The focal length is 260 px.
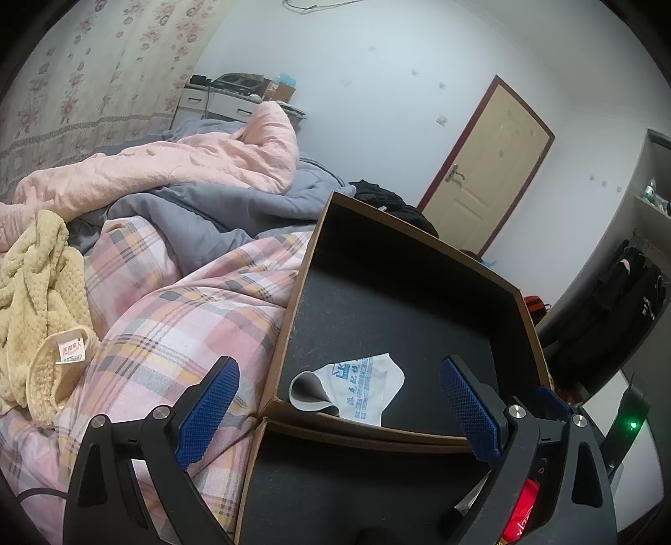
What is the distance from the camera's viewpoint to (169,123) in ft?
4.259

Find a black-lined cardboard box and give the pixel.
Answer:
[519, 306]

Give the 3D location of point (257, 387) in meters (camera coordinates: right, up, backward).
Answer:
(-0.058, -0.076, -0.169)

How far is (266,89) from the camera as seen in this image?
4.520 ft

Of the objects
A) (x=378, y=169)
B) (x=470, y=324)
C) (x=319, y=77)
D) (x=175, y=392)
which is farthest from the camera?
(x=378, y=169)

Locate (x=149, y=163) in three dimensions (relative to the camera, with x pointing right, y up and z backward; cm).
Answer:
(-26.2, 16.6, -25.9)

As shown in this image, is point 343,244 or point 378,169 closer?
point 343,244

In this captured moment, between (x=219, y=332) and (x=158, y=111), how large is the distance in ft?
6.069

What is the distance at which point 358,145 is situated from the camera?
75.94 inches

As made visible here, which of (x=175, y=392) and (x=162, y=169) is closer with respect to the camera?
(x=175, y=392)

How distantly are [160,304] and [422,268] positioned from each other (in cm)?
28.9

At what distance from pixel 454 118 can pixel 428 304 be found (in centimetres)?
220.0

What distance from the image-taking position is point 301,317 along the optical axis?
0.795 feet

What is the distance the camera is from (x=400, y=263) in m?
0.311

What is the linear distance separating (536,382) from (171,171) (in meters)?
0.559

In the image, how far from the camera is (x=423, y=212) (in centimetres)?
228.8

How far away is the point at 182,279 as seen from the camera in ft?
0.788

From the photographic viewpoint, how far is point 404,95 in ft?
5.390

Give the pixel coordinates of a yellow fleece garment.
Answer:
[38, 302]
